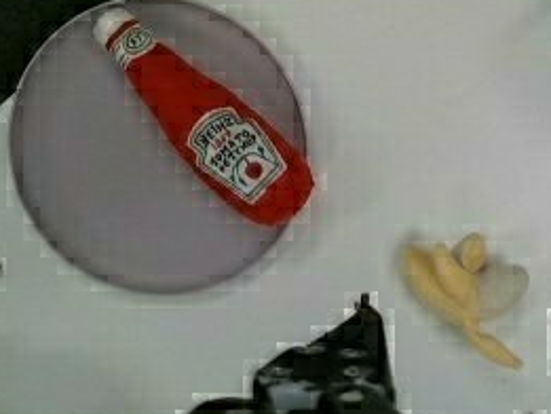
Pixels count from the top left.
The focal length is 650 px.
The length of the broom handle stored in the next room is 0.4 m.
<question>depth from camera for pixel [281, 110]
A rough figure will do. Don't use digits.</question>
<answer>fifty-eight centimetres</answer>
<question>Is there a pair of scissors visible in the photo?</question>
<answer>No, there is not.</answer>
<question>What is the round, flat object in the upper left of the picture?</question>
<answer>A grey plate.</answer>
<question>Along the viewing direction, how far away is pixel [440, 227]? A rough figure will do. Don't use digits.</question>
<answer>fifty-six centimetres</answer>
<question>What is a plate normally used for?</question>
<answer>Holding or serving food.</answer>
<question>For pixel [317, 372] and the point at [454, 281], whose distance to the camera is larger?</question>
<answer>the point at [454, 281]</answer>
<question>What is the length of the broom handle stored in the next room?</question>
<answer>0.4 m.</answer>
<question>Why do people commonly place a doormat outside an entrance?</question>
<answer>A doormat allows people to wipe dirt and moisture from their shoes before entering.</answer>
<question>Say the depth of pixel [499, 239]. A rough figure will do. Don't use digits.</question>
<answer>fifty-five centimetres</answer>
